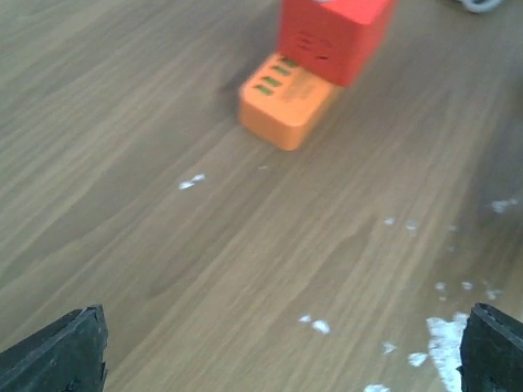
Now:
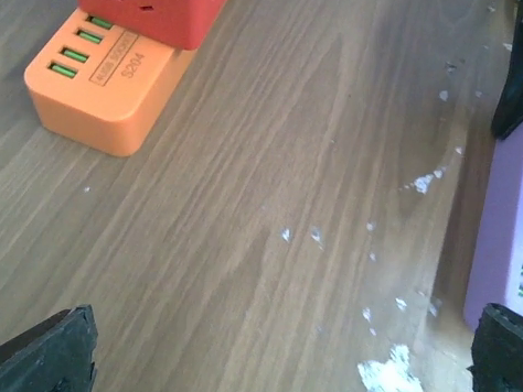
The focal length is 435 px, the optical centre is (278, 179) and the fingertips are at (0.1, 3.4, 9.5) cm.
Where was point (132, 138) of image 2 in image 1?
[296, 139]
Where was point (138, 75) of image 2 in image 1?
[309, 99]
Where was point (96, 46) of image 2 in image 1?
[286, 78]
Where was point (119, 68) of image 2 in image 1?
[299, 93]
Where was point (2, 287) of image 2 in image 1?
[208, 218]
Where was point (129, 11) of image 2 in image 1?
[311, 58]
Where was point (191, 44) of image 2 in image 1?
[346, 84]
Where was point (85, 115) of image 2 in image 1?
[274, 119]
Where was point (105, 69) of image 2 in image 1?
[290, 93]
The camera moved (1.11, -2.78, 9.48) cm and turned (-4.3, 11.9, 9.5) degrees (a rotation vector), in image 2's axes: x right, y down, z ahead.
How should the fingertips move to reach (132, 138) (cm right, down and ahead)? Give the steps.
Same point in image 1: (296, 139)
Lens distortion: small
With the camera's turn undone = (296, 139) rotated by (4.3, -11.9, -9.5) degrees = (195, 110)
Disparity in x = 195 − 132 = 63 px
Pixels from centre = 195 − 278 = -83 px
Depth = (focal length × move right − pixels from centre × move ahead) ÷ disparity = (435 × 1.11 − (-83) × 9.48) ÷ 63 = (482.85 − (-786.84)) ÷ 63 = 1269.69 ÷ 63 = 20.2 cm
Right of the camera = (x − centre x) × depth ÷ focal length = (132 − 278) × 20.2 ÷ 435 = -6.8 cm
Down from the camera = (y − centre y) × depth ÷ focal length = (138 − 179) × 20.2 ÷ 435 = -1.9 cm
Offset = (right, down, depth) − fingertips = (-6.8, -1.9, 20.2) − (0.1, 3.4, 9.5) = (-6.9, -5.3, 10.7) cm
Would closing now pinch that exact spot? no
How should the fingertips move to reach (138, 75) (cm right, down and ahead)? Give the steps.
Same point in image 1: (309, 99)
Lens distortion: small
With the camera's turn undone = (309, 99) rotated by (4.3, -11.9, -9.5) degrees = (201, 67)
Disparity in x = 201 − 138 = 63 px
Pixels from centre = 201 − 278 = -77 px
Depth = (focal length × move right − pixels from centre × move ahead) ÷ disparity = (435 × 1.11 − (-77) × 9.48) ÷ 63 = (482.85 − (-729.96)) ÷ 63 = 1212.81 ÷ 63 = 19.3 cm
Right of the camera = (x − centre x) × depth ÷ focal length = (138 − 278) × 19.3 ÷ 435 = -6.2 cm
Down from the camera = (y − centre y) × depth ÷ focal length = (75 − 179) × 19.3 ÷ 435 = -4.6 cm
Offset = (right, down, depth) − fingertips = (-6.2, -4.6, 19.3) − (0.1, 3.4, 9.5) = (-6.3, -8.0, 9.8) cm
Would closing now pinch that exact spot? no
